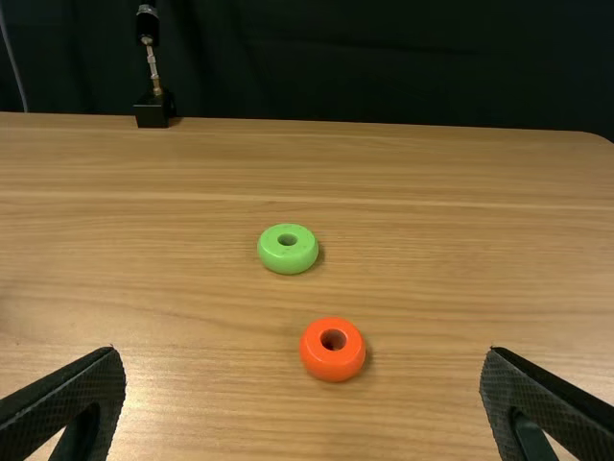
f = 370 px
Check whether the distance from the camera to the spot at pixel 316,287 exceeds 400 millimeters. No
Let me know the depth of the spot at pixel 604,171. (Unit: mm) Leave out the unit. 487
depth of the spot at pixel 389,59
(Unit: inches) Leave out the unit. 25.1
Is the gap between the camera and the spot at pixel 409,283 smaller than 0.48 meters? Yes
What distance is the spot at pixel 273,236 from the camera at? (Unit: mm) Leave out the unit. 327
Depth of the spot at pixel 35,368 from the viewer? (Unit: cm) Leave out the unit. 24.3
